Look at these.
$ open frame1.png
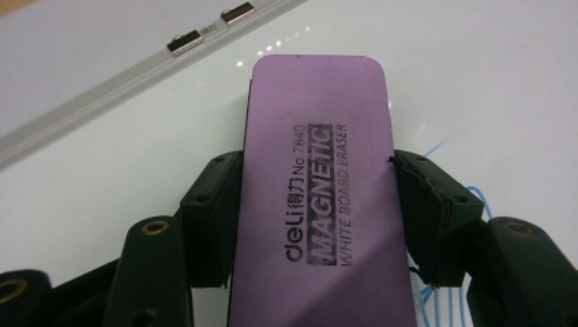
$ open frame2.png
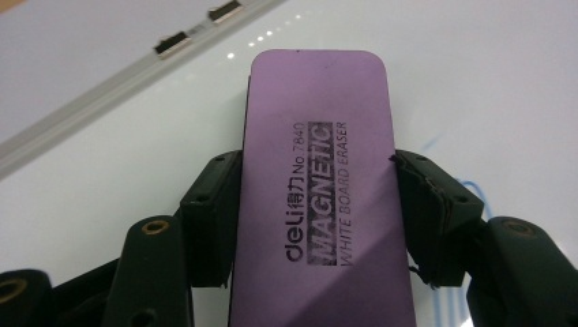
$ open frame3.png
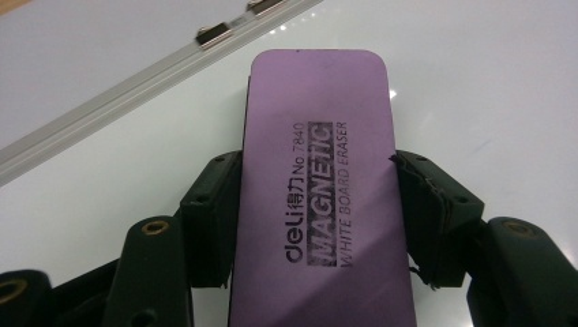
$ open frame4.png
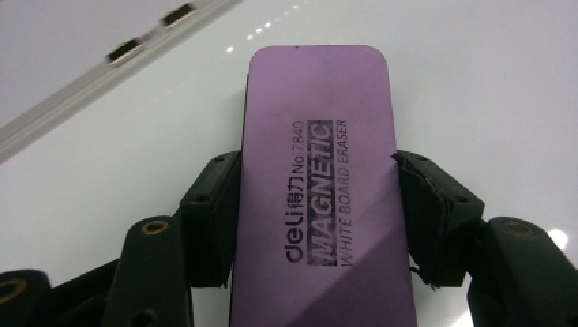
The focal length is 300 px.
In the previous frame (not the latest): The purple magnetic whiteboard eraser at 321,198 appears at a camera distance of three inches.
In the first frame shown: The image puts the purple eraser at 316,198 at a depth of three inches.
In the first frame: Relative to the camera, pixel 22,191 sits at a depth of five inches.
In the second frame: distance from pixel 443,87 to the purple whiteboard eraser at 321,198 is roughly four inches
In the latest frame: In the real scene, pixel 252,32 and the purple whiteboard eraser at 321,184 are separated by four inches, point to point.
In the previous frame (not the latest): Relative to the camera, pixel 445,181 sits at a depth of three inches.
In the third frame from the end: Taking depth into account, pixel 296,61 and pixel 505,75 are four inches apart.
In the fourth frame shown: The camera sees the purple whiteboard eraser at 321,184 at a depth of three inches.
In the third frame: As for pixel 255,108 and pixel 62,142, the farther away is pixel 62,142.
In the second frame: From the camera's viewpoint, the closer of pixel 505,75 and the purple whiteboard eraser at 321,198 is the purple whiteboard eraser at 321,198.
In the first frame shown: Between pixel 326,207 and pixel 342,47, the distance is four inches.
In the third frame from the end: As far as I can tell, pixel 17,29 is seven inches from the camera.
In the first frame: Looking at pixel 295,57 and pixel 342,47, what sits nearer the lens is pixel 295,57.
